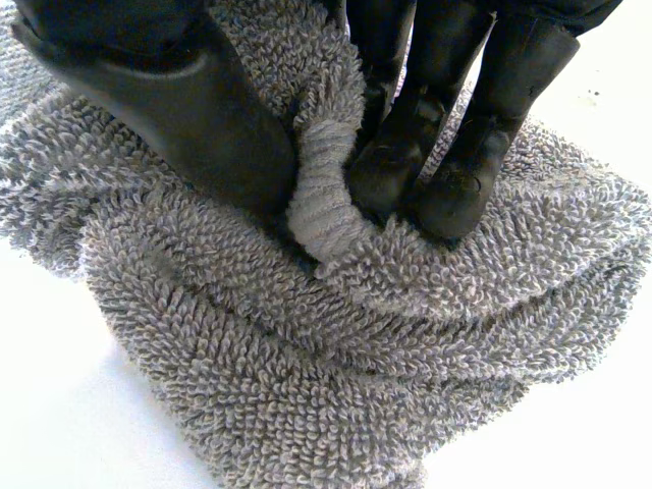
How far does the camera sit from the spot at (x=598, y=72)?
roughly 22 in
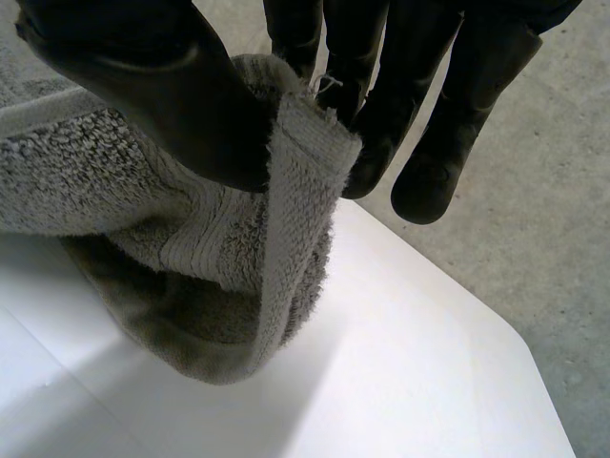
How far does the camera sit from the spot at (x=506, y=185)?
roughly 22 in
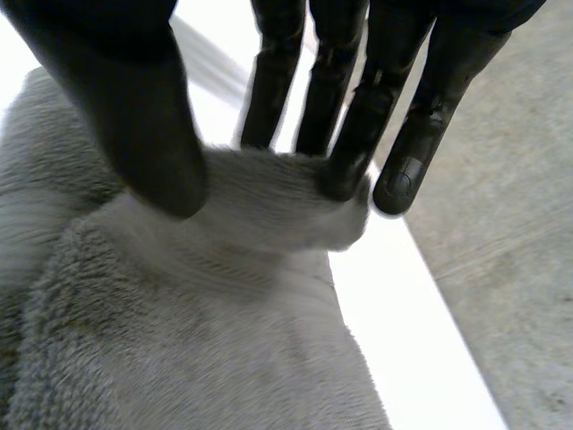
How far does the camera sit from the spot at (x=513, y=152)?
roughly 22 in
